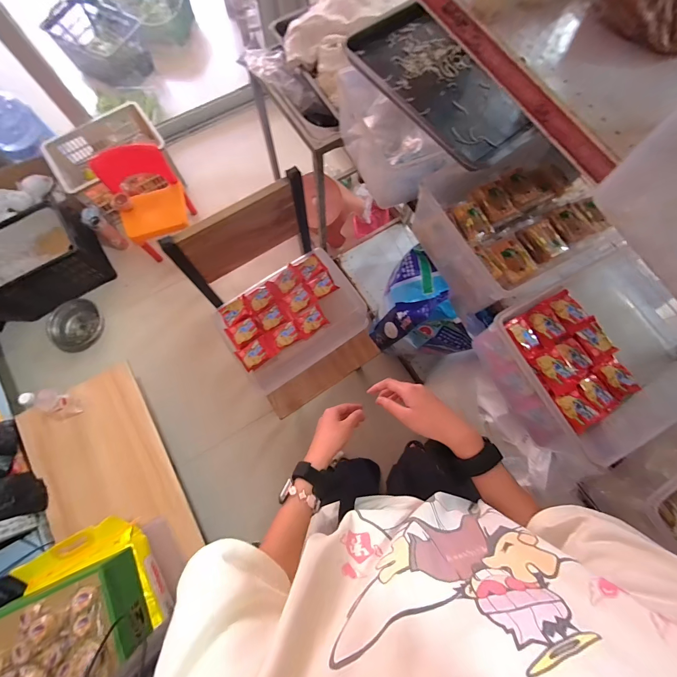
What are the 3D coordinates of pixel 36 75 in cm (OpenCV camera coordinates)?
(-116.8, -101.8, 122.4)

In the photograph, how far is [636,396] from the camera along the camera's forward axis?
2.199 feet

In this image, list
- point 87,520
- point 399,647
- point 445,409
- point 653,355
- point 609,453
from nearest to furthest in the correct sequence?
point 399,647, point 445,409, point 609,453, point 653,355, point 87,520

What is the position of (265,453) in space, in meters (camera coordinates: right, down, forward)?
(-0.329, 0.521, 1.434)

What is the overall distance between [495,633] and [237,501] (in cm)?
140.3

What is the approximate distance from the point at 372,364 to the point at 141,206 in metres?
1.168

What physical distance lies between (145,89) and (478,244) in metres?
2.070

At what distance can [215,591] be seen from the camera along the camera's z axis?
0.996 ft

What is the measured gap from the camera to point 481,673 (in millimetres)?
198

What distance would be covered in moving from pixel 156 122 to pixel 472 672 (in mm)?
2270

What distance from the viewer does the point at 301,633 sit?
244 mm

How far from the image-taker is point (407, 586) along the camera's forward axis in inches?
10.65

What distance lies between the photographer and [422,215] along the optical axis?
67.1 centimetres

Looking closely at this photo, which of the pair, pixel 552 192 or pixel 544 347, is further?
pixel 552 192

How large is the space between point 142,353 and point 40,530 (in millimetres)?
702

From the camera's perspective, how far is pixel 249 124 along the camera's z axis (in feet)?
6.051

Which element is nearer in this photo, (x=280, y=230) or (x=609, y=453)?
(x=609, y=453)

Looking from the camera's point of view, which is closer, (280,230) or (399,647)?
(399,647)

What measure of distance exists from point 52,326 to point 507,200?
1739 millimetres

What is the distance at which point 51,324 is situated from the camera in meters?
1.348

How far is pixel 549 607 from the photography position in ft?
0.769

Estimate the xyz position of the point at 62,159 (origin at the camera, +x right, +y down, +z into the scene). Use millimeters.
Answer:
(-1220, -790, 1396)

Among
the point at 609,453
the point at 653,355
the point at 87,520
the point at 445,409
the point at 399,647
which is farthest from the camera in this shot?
the point at 87,520
